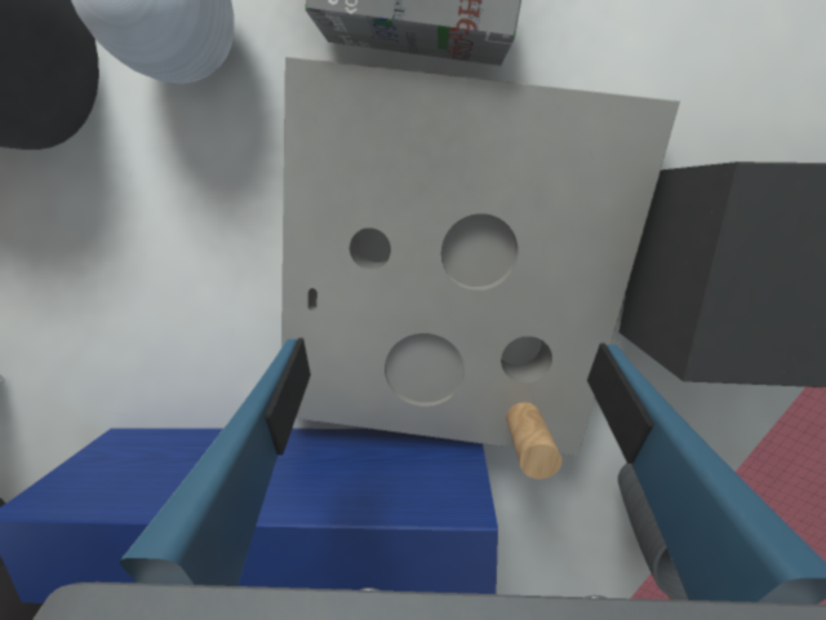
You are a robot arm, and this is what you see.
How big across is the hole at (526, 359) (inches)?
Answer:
1.0
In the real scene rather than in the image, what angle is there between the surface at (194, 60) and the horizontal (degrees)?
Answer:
78
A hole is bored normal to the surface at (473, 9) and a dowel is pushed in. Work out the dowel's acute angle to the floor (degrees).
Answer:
90
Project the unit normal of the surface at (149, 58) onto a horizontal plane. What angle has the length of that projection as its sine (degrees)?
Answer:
62
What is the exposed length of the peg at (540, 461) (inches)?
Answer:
1.4
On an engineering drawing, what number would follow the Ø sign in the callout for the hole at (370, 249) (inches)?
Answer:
0.8
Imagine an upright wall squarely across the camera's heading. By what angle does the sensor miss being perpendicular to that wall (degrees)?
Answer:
17
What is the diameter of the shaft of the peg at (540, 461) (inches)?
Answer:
0.7
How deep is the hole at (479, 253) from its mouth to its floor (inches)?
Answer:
0.3
